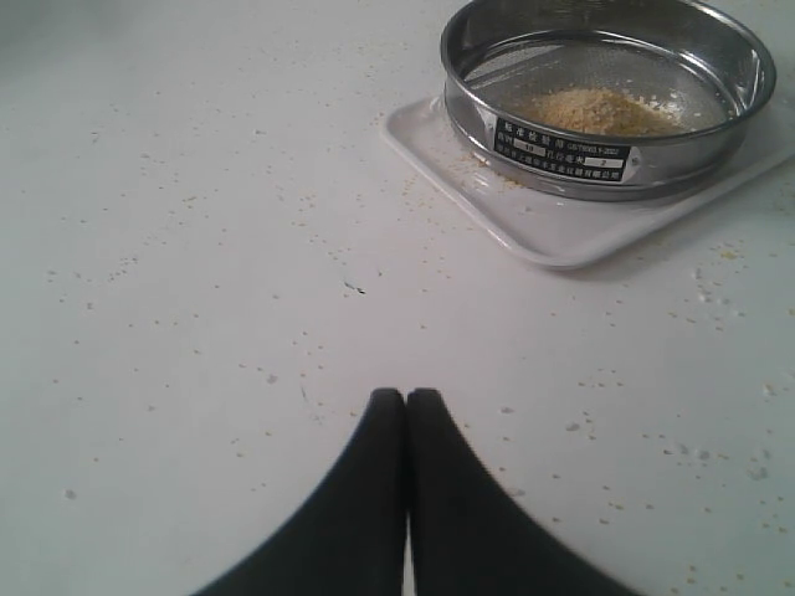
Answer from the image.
To get the small dark label near [560, 154] straight ahead of the gripper, up or down in its camera view? up
How far across, left or right, is the small dark label near [560, 154] from the jaws in cm? Count right as positive. +9.0
find the forward offset of the small dark label near [560, 154] from the fingertips along the gripper's axis
[cm] 24.0
